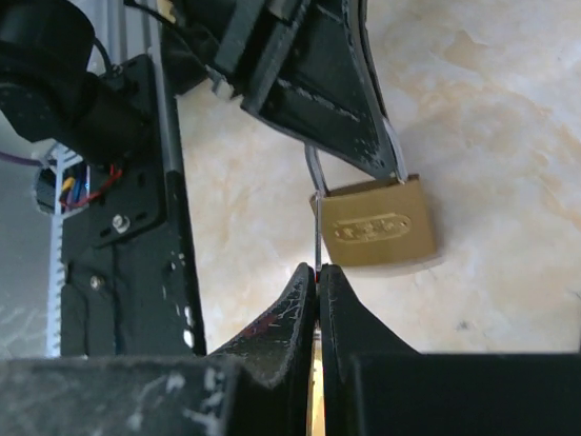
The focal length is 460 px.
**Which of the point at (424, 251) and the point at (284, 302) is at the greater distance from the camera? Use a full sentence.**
Of the point at (424, 251) and the point at (284, 302), the one sitting further away is the point at (424, 251).

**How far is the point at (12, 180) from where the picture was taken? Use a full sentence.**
The camera is separated from the point at (12, 180) by 0.478 m.

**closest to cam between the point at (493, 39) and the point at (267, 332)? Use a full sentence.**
Looking at the point at (493, 39) and the point at (267, 332), what sits nearer the lens is the point at (267, 332).

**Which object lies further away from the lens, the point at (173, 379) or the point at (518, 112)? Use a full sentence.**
In terms of distance to the camera, between the point at (173, 379) and the point at (518, 112) the larger belongs to the point at (518, 112).

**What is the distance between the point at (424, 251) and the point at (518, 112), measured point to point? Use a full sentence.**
From the point at (424, 251) to the point at (518, 112) it is 0.120 m.

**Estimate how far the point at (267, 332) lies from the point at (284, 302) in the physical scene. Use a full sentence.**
The distance separating the point at (284, 302) and the point at (267, 332) is roughly 0.018 m.

